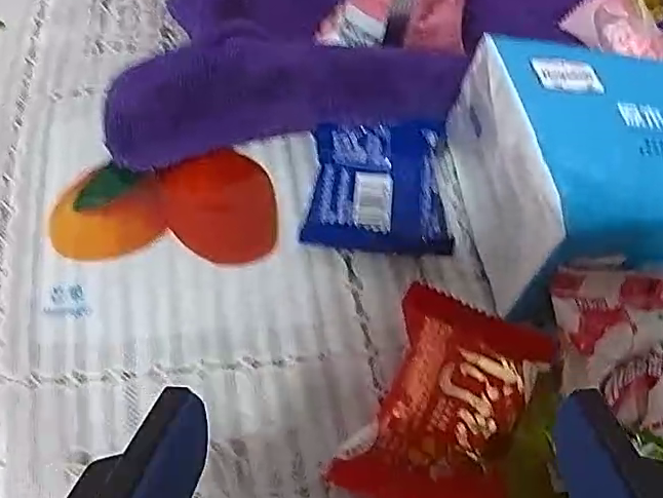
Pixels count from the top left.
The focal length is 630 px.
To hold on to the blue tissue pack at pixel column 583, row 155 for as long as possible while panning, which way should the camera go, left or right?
Right
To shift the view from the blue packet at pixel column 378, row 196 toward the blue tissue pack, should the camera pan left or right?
Right
